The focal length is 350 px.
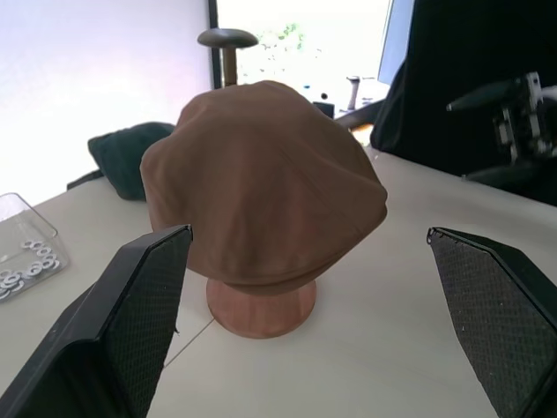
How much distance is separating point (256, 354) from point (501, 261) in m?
0.341

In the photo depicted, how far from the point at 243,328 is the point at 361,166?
0.720ft

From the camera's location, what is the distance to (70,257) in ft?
1.569

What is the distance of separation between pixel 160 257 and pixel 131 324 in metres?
0.018

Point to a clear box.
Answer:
(23, 250)

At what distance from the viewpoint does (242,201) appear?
0.254 metres

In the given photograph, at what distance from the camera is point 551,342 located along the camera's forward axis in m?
0.060

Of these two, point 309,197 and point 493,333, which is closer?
point 493,333

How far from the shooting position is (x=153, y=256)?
76 mm

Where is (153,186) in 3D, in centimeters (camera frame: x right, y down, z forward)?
(-10.0, -1.8, 27.9)

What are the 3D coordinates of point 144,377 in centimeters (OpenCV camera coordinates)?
(-2.7, 3.5, 7.0)

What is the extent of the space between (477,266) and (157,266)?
2.88 inches

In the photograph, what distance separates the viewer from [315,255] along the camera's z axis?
0.832 ft

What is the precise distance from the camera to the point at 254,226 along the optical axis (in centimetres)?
25.5

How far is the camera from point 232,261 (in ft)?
0.837

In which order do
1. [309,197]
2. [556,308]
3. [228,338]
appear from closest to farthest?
[556,308]
[309,197]
[228,338]

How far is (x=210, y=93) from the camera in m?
0.313

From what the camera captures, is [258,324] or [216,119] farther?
[258,324]
